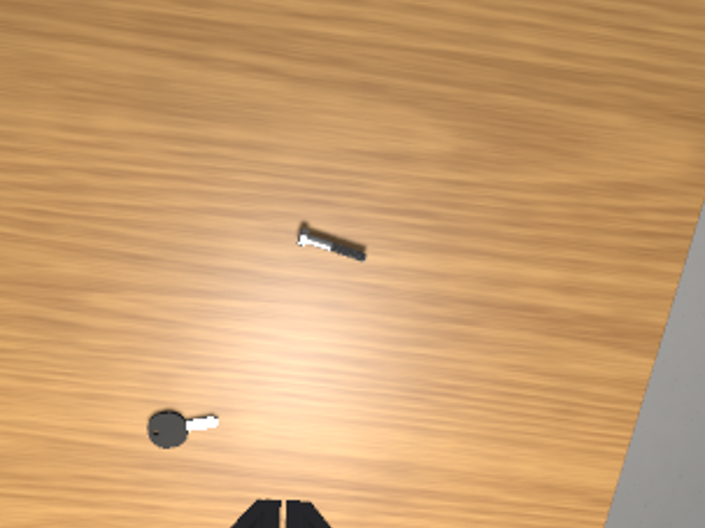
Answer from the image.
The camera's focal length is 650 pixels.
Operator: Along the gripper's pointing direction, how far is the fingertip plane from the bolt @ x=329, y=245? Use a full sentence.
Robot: Depth-wise, along the approach, the bolt @ x=329, y=245 lies in front of the fingers by 25.6cm.
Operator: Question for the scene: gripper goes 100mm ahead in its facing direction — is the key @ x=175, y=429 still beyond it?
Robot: Yes.
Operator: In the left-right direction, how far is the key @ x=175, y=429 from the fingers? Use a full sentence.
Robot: To line the gripper up with the key @ x=175, y=429, it needs to move 8.0cm to the left.
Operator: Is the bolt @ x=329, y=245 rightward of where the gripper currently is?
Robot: Yes.
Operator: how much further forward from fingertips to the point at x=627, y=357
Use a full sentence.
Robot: Measured along the approach axis, the fingertips are short of the point at x=627, y=357 by 26.8cm.
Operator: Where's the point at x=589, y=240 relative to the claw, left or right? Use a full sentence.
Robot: The point at x=589, y=240 lies to the gripper's right.
